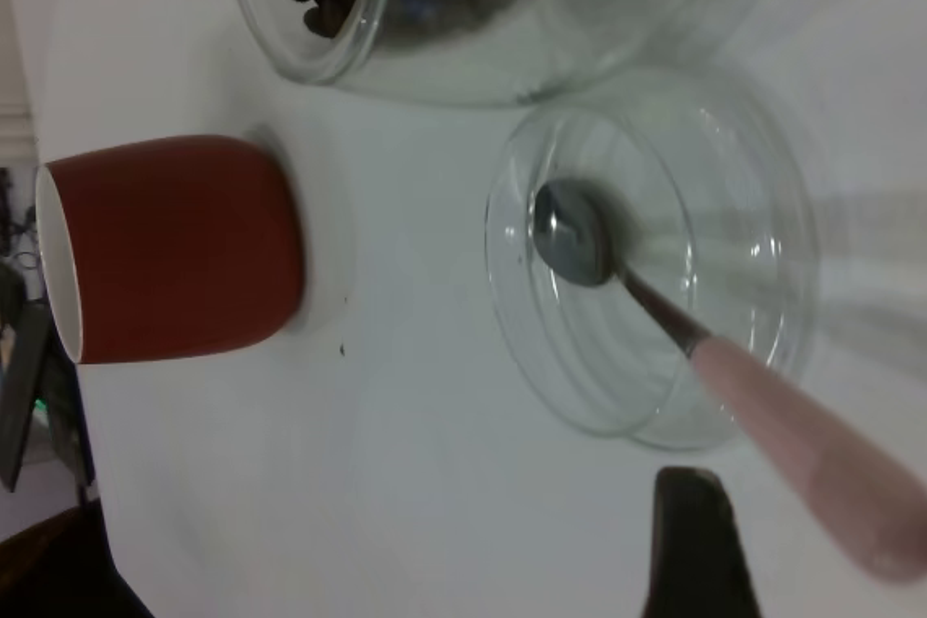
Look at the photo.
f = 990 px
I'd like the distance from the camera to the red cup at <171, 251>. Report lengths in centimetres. 38.2
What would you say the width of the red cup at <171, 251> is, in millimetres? 111
